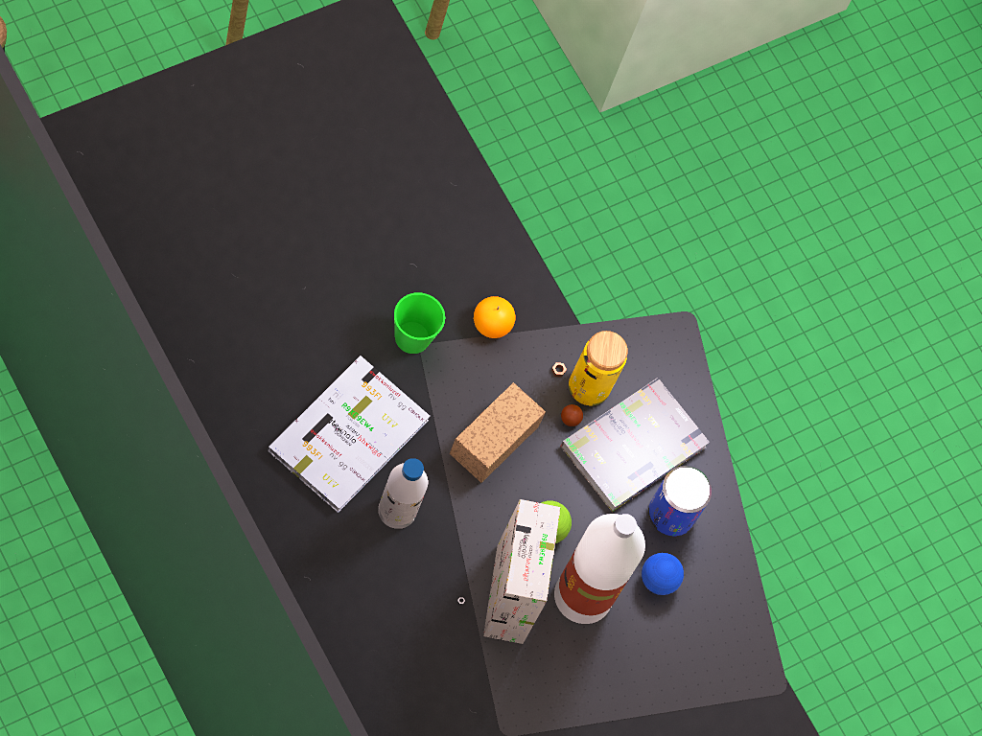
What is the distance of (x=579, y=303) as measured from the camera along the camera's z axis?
5240 millimetres

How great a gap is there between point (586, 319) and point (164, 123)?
1.024 m

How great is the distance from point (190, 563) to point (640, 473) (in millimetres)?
685

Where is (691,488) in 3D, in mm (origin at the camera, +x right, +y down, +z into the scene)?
(296, 177, 4299)

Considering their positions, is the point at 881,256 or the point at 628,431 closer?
the point at 628,431

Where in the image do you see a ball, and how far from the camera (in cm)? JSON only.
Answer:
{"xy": [572, 415], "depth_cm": 440.0}

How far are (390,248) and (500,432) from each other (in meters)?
0.364

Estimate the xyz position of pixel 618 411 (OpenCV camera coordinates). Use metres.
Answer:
(0.193, 0.066, 4.424)

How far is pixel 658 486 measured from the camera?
441.2cm

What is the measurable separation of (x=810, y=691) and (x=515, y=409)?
97.6 cm

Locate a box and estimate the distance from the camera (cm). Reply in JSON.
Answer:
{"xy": [522, 571], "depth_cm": 411.0}

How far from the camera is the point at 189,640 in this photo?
454.7 cm

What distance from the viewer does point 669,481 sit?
4.297 meters

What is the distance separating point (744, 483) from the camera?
5153 mm

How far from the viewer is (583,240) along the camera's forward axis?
17.359ft

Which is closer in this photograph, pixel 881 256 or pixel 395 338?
pixel 395 338

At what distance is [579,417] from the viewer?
4.404 meters

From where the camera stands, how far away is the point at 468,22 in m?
5.431
